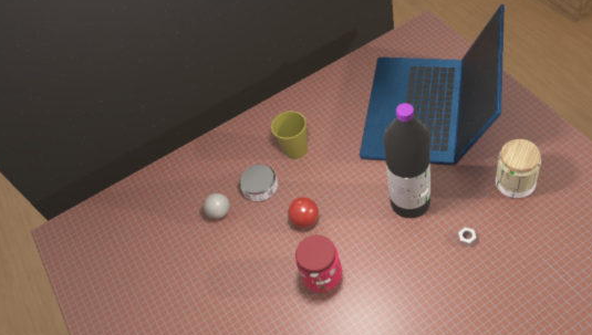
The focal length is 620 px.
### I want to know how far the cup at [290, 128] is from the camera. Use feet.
About 4.9 feet.

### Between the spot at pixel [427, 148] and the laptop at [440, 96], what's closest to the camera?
The spot at pixel [427, 148].

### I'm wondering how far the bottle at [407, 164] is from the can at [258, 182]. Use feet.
About 1.3 feet.

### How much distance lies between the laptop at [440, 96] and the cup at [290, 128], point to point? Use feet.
About 1.2 feet.

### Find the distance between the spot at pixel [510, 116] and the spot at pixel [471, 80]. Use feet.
About 0.4 feet.

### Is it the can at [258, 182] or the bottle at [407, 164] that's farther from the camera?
The can.

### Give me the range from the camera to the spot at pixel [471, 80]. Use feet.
About 4.7 feet.

